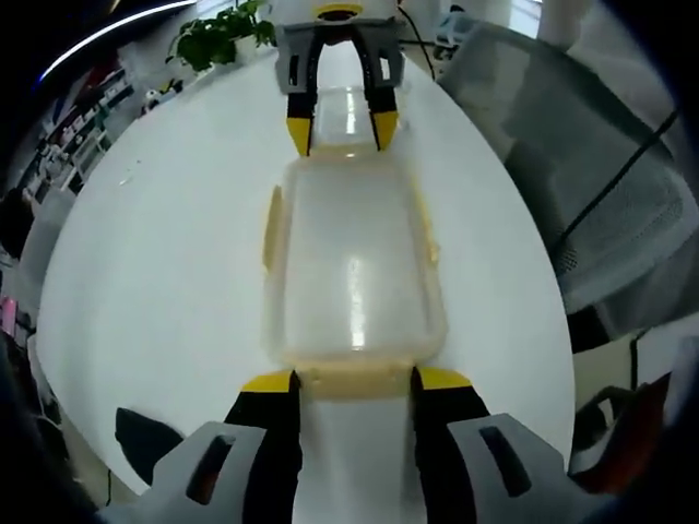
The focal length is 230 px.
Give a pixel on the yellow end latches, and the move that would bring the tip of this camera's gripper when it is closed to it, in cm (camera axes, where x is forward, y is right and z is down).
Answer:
(352, 379), offset (-0.8, 0.1, 1.4)

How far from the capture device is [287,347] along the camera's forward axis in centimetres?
13.1

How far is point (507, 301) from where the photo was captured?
0.139 m

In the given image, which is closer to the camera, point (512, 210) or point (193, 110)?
point (512, 210)

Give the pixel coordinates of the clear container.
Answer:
(352, 273)

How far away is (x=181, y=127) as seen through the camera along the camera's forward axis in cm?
30.9

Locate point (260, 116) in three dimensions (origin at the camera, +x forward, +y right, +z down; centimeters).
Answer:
(26.9, -13.8, -21.4)

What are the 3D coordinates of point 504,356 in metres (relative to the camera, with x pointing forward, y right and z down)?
(0.122, 0.099, 0.063)

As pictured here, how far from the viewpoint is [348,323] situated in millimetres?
137

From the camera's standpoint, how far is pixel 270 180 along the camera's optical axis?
0.651 ft

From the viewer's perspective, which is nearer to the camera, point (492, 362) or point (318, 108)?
point (492, 362)

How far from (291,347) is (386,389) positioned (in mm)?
62

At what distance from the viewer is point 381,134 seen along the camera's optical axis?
178mm

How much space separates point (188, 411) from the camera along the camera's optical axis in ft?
0.354

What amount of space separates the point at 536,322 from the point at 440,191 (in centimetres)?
13.5

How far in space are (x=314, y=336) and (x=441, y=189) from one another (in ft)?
0.515

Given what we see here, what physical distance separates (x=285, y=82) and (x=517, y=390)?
0.282 meters

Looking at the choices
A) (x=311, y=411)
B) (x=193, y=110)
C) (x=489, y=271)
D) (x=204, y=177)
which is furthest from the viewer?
(x=193, y=110)

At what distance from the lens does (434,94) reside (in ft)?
0.951

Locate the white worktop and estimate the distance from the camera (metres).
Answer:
(164, 251), 0.170 metres
